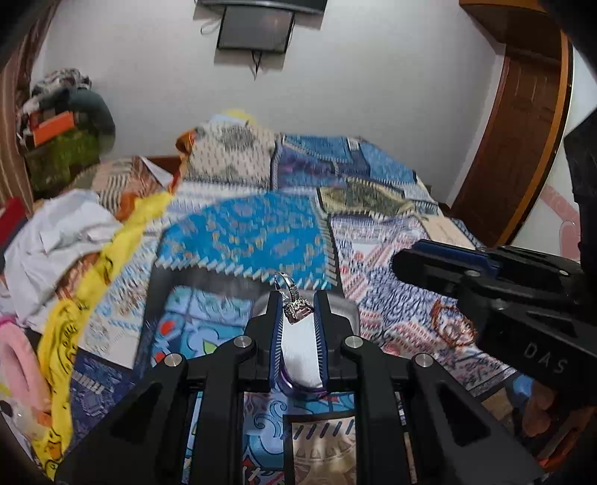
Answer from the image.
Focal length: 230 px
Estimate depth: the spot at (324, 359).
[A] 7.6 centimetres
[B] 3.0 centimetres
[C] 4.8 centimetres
[A]
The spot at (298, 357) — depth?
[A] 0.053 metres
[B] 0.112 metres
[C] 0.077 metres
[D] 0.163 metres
[D]
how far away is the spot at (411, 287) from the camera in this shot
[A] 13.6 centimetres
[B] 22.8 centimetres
[B]
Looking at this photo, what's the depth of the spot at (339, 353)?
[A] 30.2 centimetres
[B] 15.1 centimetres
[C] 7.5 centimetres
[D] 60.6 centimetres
[C]
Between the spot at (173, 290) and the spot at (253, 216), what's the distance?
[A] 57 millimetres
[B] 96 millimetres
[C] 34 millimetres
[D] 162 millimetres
[D]
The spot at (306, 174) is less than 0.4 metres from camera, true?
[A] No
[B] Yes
[A]
